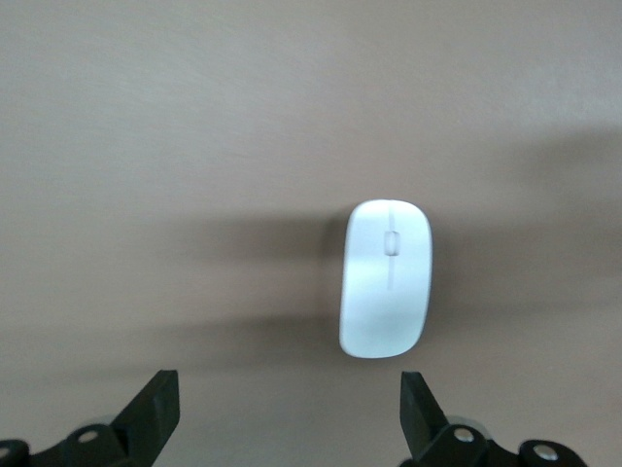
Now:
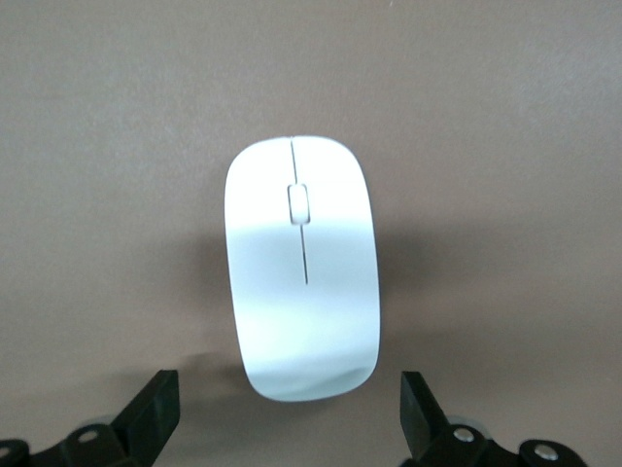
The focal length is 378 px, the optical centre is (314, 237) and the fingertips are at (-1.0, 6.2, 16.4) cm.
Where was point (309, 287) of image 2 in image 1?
[390, 292]
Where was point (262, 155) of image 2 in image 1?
[373, 210]
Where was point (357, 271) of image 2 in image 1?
[417, 287]
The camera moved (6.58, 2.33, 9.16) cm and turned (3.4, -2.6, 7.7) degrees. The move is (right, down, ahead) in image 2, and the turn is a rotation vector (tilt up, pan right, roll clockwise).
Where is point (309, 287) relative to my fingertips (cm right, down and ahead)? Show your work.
In image 1: (390, 292)
Lens distortion: small
With the camera's turn undone = (390, 292) rotated by (-3.4, 2.6, -7.7) degrees = (417, 304)
Parallax in x = 417 − 309 = 108 px
Pixels from centre = 417 − 314 = 103 px
Depth = (focal length × move right − pixels from centre × move ahead) / parallax = (378 × 6.58 − 103 × 9.16) / 108 = (2487.24 − 943.48) / 108 = 1543.76 / 108 = 14.3 cm
Right of the camera = (x − centre x) × depth / focal length = (309 − 314) × 14.3 / 378 = -0.2 cm
Down from the camera = (y − centre y) × depth / focal length = (287 − 237) × 14.3 / 378 = 1.9 cm
Offset = (right, down, depth) − fingertips = (-0.2, 1.9, 14.3) − (-1.0, 6.2, 16.4) = (0.8, -4.3, -2.1) cm
Would the fingertips close on that exact spot? no
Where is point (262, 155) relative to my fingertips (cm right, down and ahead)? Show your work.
In image 1: (373, 210)
Lens distortion: small
With the camera's turn undone = (373, 210) rotated by (-3.4, 2.6, -7.7) degrees = (388, 223)
Parallax in x = 388 − 262 = 126 px
Pixels from centre = 388 − 314 = 74 px
Depth = (focal length × move right − pixels from centre × move ahead) / parallax = (378 × 6.58 − 74 × 9.16) / 126 = (2487.24 − 677.84) / 126 = 1809.4 / 126 = 14.4 cm
Right of the camera = (x − centre x) × depth / focal length = (262 − 314) × 14.4 / 378 = -2.0 cm
Down from the camera = (y − centre y) × depth / focal length = (155 − 237) × 14.4 / 378 = -3.1 cm
Offset = (right, down, depth) − fingertips = (-2.0, -3.1, 14.4) − (-1.0, 6.2, 16.4) = (-1.0, -9.3, -2.0) cm
Would the fingertips close on that exact spot? no
